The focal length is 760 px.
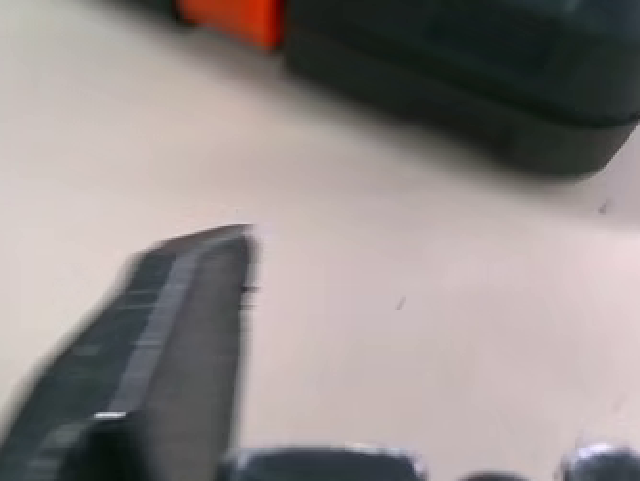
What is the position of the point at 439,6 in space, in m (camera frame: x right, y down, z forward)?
(0.031, -0.059, 0.188)

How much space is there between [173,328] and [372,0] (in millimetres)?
143

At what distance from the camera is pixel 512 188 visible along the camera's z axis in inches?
8.21

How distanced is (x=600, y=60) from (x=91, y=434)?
158 millimetres

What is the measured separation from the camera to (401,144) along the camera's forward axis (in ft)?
0.707

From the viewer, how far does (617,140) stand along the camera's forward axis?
20.2cm

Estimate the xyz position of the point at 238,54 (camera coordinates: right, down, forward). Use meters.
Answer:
(-0.023, -0.056, 0.232)

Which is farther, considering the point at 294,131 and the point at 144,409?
the point at 294,131

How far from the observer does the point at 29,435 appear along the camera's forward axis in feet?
0.218

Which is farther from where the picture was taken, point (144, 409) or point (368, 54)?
point (368, 54)

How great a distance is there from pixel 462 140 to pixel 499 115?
0.067 ft

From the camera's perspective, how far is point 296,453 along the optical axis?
58 mm

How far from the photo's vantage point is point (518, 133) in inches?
7.90

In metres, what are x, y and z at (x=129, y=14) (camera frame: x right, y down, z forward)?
(-0.057, -0.069, 0.237)

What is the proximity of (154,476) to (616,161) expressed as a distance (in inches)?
7.50

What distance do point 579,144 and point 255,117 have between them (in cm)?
9.0

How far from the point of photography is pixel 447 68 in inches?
7.70

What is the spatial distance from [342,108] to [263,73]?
26mm

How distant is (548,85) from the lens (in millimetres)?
187

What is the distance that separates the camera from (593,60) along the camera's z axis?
18.1cm
